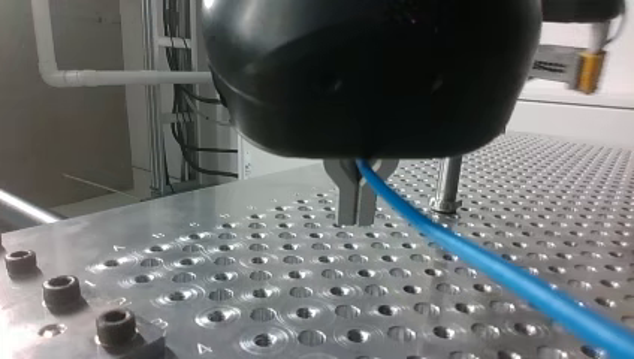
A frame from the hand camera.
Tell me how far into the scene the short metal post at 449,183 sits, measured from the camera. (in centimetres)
about 26.7cm
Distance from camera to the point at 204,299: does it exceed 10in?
no
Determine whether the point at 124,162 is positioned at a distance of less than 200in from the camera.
yes
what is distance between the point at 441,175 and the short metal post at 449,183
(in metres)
about 0.006m
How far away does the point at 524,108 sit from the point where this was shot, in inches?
about 42.9in
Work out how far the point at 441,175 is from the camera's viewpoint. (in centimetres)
about 26.9cm
